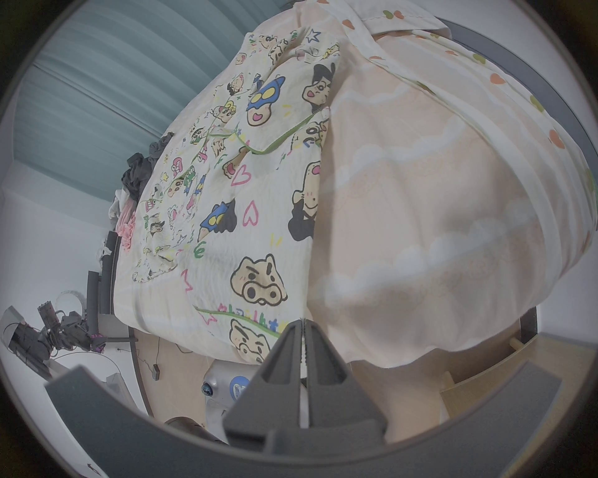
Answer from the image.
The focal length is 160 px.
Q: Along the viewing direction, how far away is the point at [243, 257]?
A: 12.8 cm.
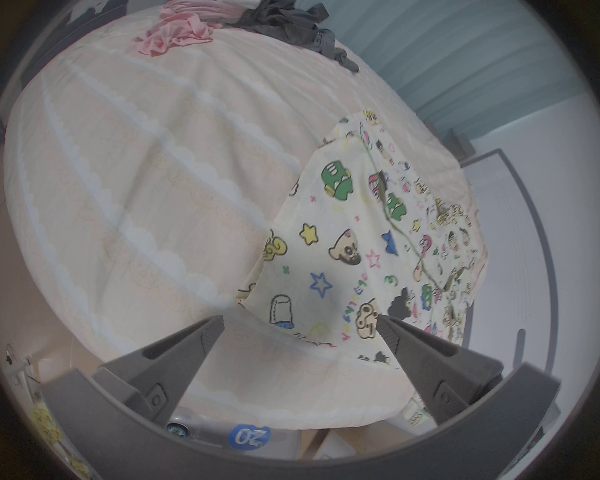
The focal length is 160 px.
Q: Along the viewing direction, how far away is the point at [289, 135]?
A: 17.4 cm.
